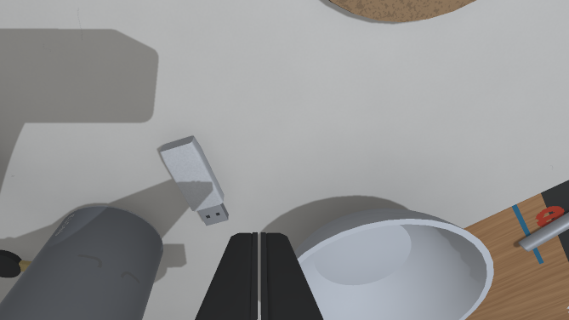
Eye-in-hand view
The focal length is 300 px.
The gripper should point straight at the can near (71, 307). How far must it move in each in-plane direction?
left: 66 millimeters; down: 38 millimeters
Camera frame question: should the TCP go up or down to point at the key near (3, 263)?
down
Would you say the spot at (136, 303) is left or right of the gripper?
left
Calculate the tool-frame translation, excluding approach, that aligns the gripper with the bowl near (393, 278).
right: 80 millimeters; down: 92 millimeters
